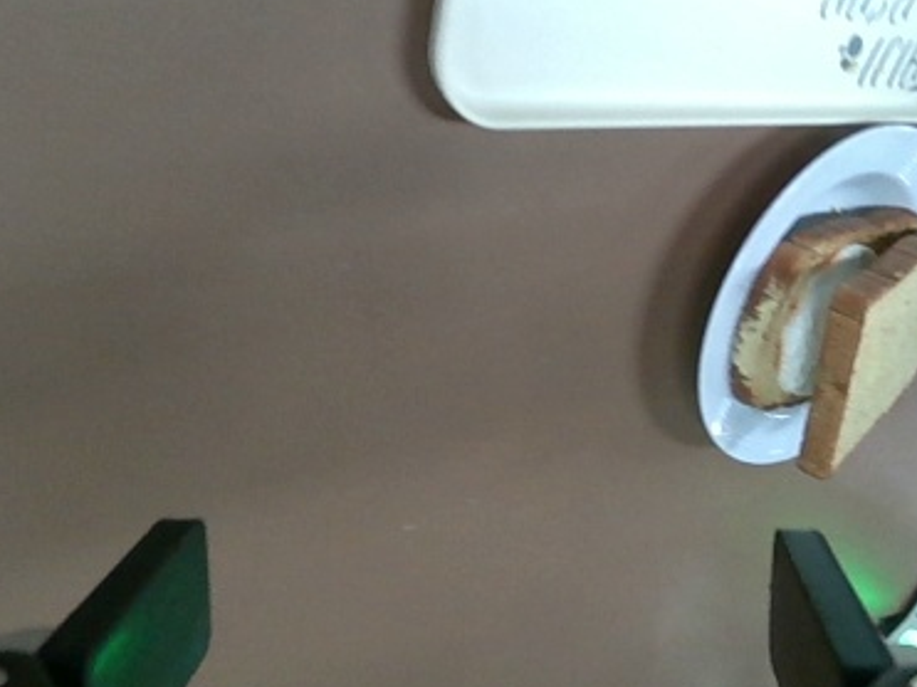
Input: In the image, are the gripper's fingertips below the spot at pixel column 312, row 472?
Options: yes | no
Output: yes
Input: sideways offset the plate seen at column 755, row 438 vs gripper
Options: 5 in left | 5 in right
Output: 5 in right
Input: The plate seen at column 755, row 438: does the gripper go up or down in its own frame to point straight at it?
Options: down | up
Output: down
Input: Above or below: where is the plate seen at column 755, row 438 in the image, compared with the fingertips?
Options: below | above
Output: above
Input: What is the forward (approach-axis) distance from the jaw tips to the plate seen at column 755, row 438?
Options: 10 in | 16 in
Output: 16 in
